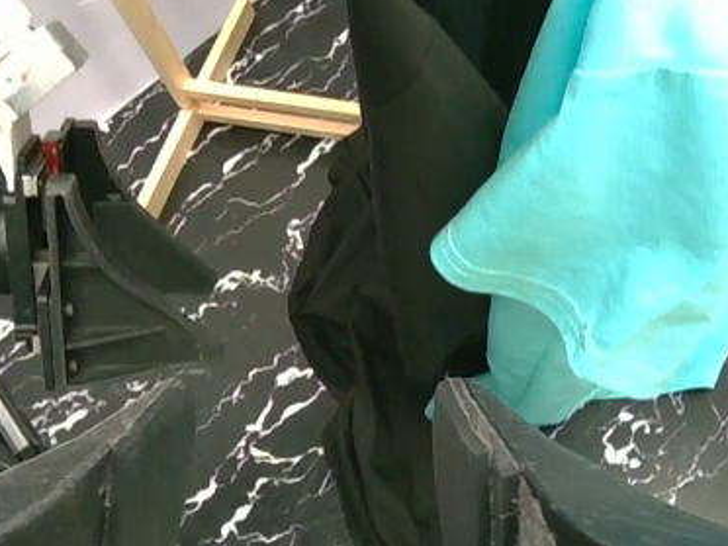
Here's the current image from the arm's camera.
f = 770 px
**Question:** How far into the scene is the teal shirt seen at (668, 122), counting from the camera?
A) 22 cm
B) 12 cm
**Answer:** A

**Question:** How far into the scene is the black shirt seen at (433, 122), counting from the camera?
A) 44 cm
B) 27 cm
**Answer:** B

**Question:** How far into the scene is pixel (652, 179), counting from the camera?
A) 43 cm
B) 13 cm
C) 24 cm
D) 8 cm
**Answer:** C

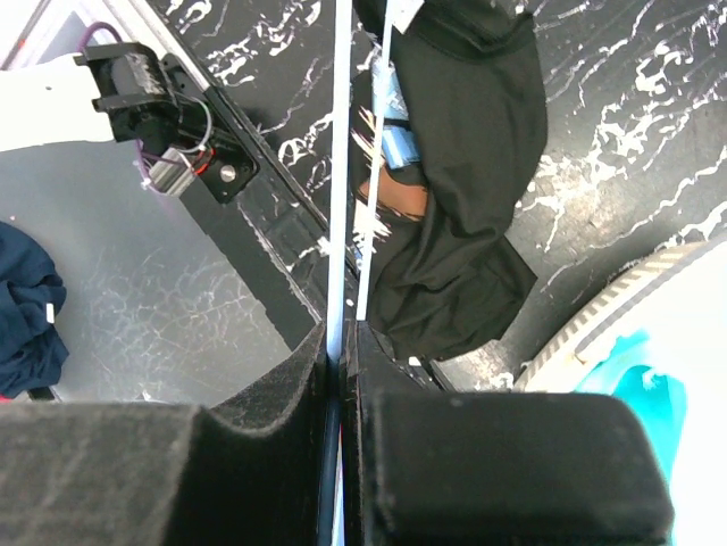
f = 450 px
**Question:** How far into the scene is the printed graphic seen at (392, 149), counting from the camera?
A) 57 cm
B) 40 cm
**Answer:** B

**Question:** How far into the scene is pixel (311, 174), counting from the camera?
A) 12 cm
B) 25 cm
C) 50 cm
**Answer:** C

**Question:** How far into the scene is pixel (453, 304), counting from the camera?
A) 42 cm
B) 10 cm
C) 21 cm
**Answer:** A

